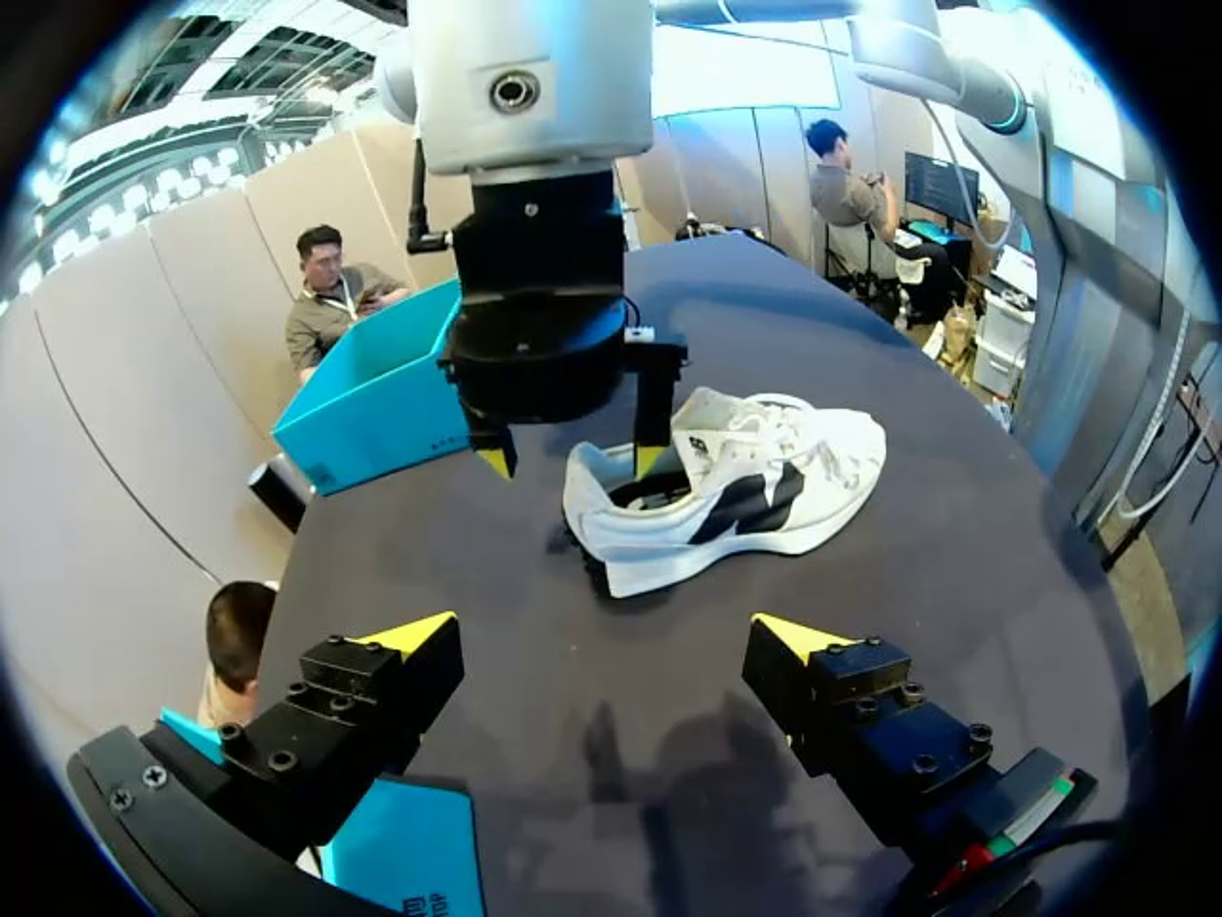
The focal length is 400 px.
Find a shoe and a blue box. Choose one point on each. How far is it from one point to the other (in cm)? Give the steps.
Shoe: at (760, 472), depth ≈ 26.8 cm
Blue box: at (375, 411), depth ≈ 44.4 cm
Offset in the image plane ≈ 40.4 cm
Depth offset = 44.4 − 26.8 = 17.6 cm
Distance = √(offset in the image plane² + depth offset²) = √(40.4² + 17.6²) = 44.1 cm
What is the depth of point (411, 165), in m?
1.708
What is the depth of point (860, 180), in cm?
126.6
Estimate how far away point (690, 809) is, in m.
0.189
